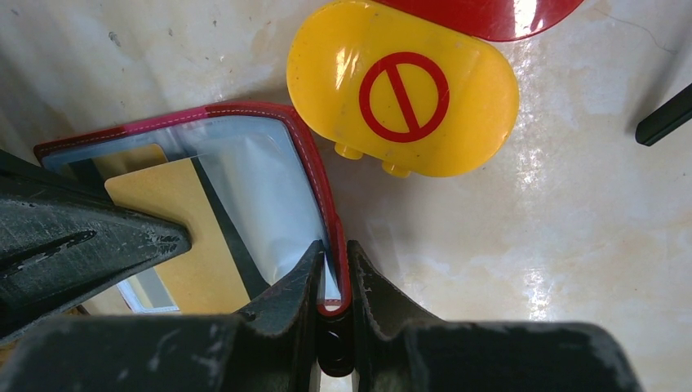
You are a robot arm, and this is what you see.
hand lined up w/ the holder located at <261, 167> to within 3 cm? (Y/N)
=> N
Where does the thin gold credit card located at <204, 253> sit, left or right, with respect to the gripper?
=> left
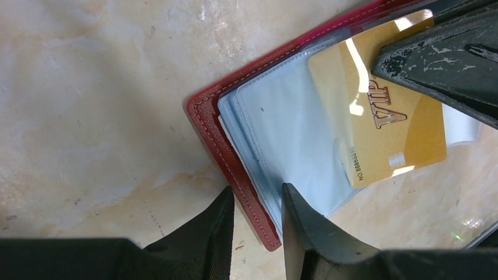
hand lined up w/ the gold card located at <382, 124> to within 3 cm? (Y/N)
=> N
